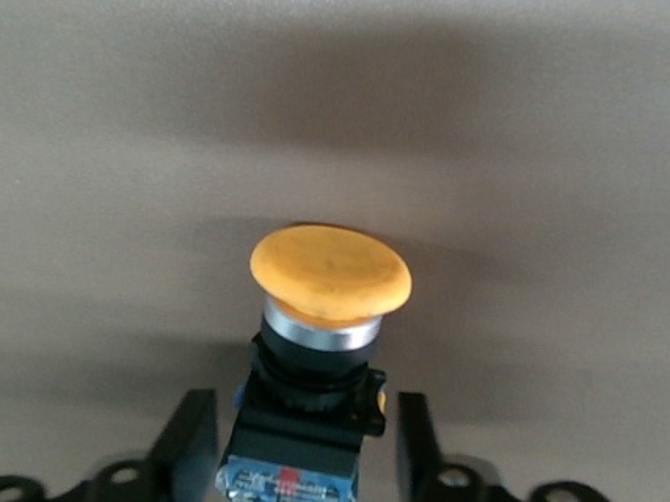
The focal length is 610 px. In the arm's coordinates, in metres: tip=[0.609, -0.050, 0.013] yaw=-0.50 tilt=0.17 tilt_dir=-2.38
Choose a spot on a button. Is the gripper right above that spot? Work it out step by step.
Button: at (331, 275)
Going straight down, the gripper lands at: (309, 427)
Gap right in the image: about 0.007 m
Gap up in the image: about 0.049 m
Image right, in the arm's axes = (cos(yaw), sin(yaw)) = (cos(-0.50), sin(-0.50)) = (0.878, -0.479)
Image up, in the arm's axes = (-sin(yaw), cos(yaw)) = (0.479, 0.878)
Move = gap right * image right + gap up * image up = 0.007 * (0.878, -0.479) + 0.049 * (0.479, 0.878) = (0.030, 0.040) m
New position = tip + move = (0.609, -0.050) + (0.030, 0.040) = (0.639, -0.010) m
Distance to move = sqrt(0.030^2 + 0.040^2) = 0.050 m
Lined up (within 0.02 m)? 0.050 >= 0.02, so no
